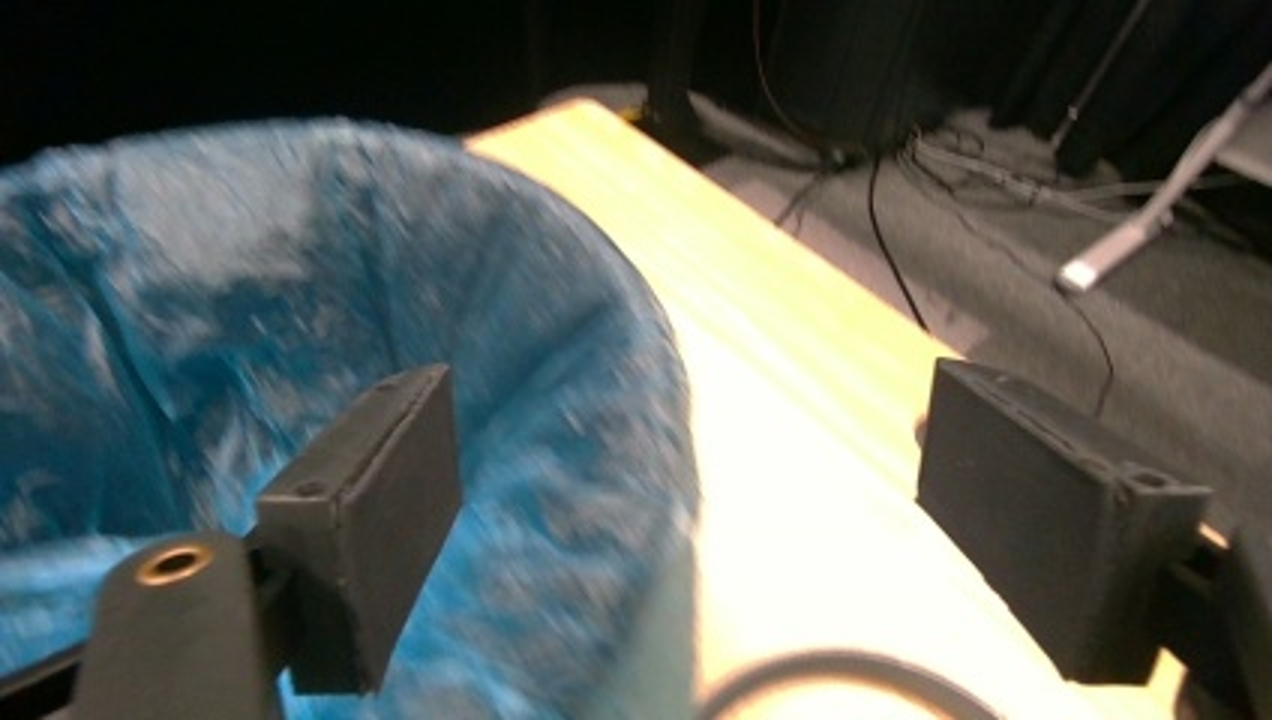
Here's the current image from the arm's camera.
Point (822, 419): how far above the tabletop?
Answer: 0.0 centimeters
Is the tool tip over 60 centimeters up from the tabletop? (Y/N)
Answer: N
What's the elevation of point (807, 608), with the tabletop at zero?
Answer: 0.0 centimeters
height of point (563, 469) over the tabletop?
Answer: 25.6 centimeters
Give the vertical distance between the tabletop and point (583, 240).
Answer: 26.9 centimeters
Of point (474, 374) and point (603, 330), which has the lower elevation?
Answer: point (474, 374)
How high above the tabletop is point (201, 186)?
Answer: 26.4 centimeters
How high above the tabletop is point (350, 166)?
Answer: 26.4 centimeters
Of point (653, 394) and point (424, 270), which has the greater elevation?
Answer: point (653, 394)
